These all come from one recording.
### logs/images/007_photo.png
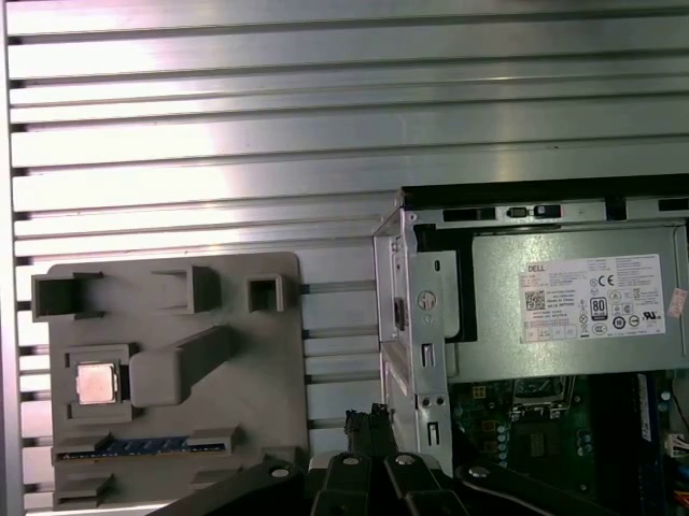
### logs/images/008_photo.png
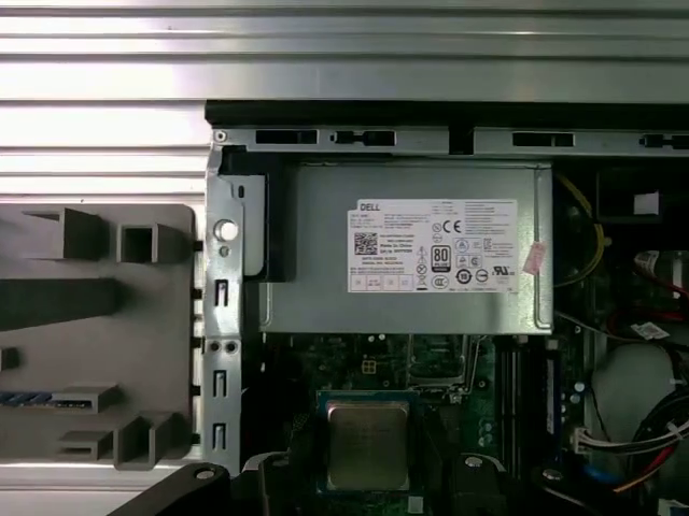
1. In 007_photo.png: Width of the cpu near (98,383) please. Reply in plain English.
Around 0.033 m, I'd say.
